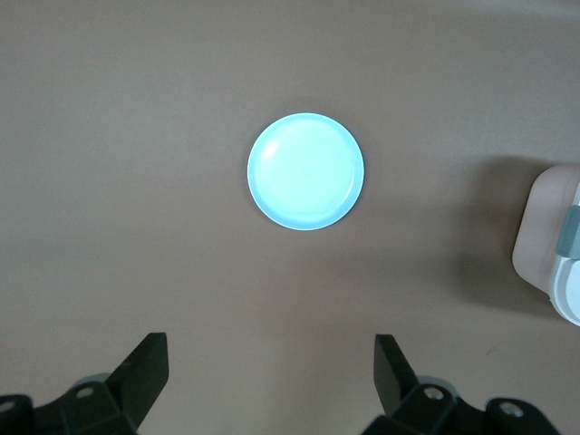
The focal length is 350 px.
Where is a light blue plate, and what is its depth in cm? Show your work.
Pixel: (304, 163)
Opposite edges: (247, 171), (363, 171)
Apparent size = 363 - 247 = 116 px
Actual size ≈ 18.7 cm
Depth = focal length · actual size / apparent size = 350 · 18.7 / 116 = 56.4 cm
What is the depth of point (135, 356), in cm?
12.9
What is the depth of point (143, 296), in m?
0.620
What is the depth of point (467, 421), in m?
0.100
